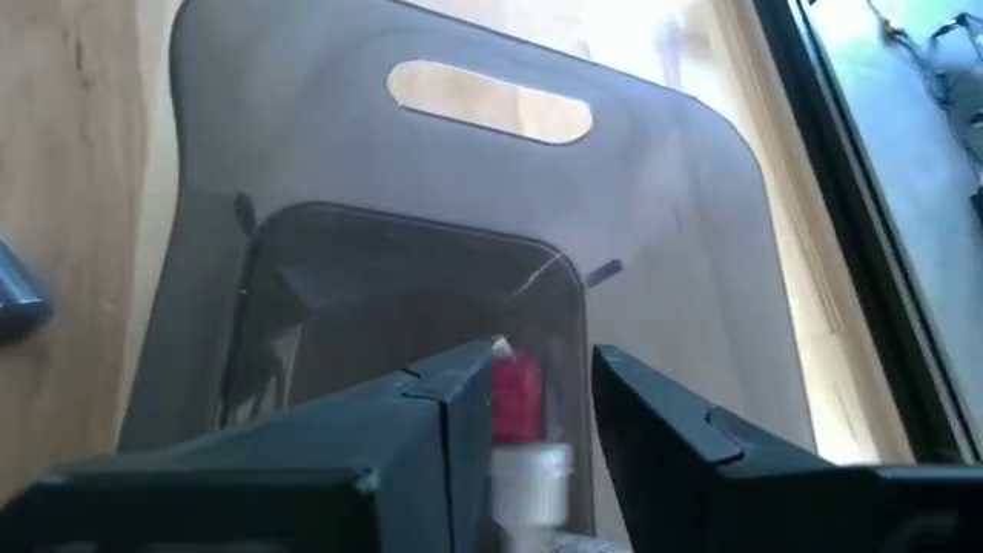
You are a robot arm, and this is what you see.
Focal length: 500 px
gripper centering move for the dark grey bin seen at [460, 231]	Left 2.6 cm, up 0.7 cm.
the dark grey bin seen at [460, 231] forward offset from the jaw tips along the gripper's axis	8.3 cm.
